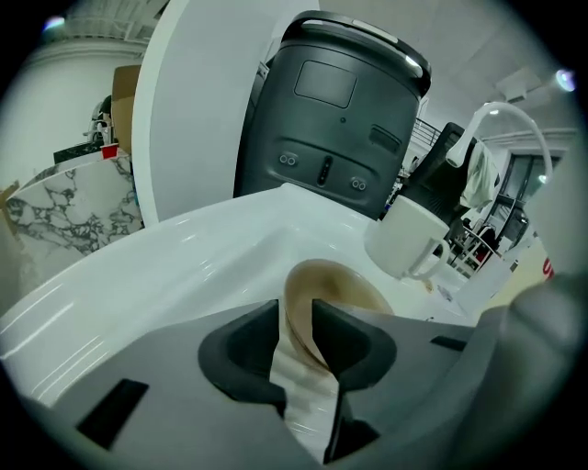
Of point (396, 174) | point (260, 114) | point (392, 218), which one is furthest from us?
point (396, 174)

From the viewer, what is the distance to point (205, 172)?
303 millimetres

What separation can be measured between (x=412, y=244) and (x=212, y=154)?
0.438 meters

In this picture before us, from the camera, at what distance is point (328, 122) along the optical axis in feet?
1.055

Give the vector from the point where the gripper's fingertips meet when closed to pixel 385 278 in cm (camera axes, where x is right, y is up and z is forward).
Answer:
(11.6, -0.7, 5.4)

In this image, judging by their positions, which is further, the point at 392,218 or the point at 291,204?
the point at 291,204

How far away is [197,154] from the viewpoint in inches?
10.17

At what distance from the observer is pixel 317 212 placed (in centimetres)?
24.2

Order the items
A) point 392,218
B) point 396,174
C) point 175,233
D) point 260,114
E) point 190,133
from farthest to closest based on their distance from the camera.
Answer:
point 396,174, point 260,114, point 190,133, point 392,218, point 175,233

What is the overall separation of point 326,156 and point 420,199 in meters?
0.588

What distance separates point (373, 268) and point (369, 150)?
1.199 ft

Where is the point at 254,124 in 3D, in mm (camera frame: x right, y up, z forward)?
(-125, 347, 363)

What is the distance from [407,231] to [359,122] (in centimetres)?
36.1

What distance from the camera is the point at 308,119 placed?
0.325 m

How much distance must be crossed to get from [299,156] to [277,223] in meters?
0.290

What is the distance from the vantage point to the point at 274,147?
37.8cm

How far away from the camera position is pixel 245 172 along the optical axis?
43.7 centimetres

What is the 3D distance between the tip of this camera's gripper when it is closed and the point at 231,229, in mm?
104

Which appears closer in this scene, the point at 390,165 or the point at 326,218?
the point at 326,218

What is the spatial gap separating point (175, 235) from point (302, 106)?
17.10 inches

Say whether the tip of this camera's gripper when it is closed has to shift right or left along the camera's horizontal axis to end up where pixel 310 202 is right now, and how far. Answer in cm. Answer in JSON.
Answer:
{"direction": "right", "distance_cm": 2.5}

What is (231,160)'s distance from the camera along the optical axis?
0.357 meters

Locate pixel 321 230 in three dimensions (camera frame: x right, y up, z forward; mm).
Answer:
(42, 5, 212)

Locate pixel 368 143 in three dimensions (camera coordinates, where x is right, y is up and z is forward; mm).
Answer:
(222, 268, 338)

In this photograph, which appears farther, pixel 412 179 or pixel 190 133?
pixel 412 179

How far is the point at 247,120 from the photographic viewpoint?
36.8cm
